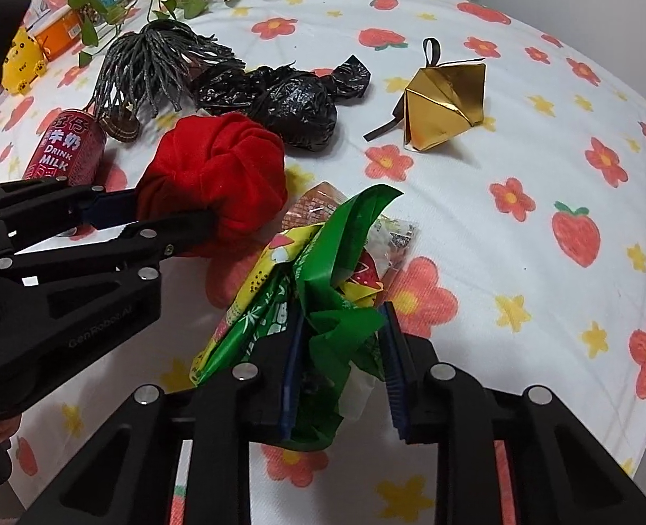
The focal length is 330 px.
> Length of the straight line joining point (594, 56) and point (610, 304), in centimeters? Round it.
89 cm
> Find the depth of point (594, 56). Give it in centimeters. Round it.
53 cm
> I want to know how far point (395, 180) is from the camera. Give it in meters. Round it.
0.21 m
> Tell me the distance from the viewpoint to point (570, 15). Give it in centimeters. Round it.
48 cm
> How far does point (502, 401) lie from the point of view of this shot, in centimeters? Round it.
7 cm
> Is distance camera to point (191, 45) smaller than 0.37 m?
Yes
